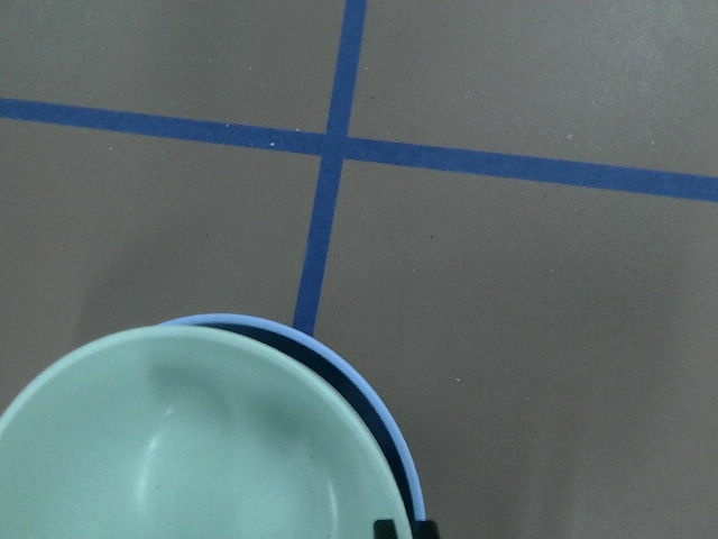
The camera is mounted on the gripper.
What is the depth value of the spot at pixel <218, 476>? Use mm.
In camera coordinates, the spot at pixel <218, 476> has a depth of 200mm.
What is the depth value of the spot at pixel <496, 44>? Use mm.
In camera coordinates, the spot at pixel <496, 44> has a depth of 225mm.
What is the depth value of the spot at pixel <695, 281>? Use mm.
In camera coordinates, the spot at pixel <695, 281> has a depth of 205mm.
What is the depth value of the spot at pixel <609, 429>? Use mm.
In camera coordinates, the spot at pixel <609, 429> has a depth of 205mm.
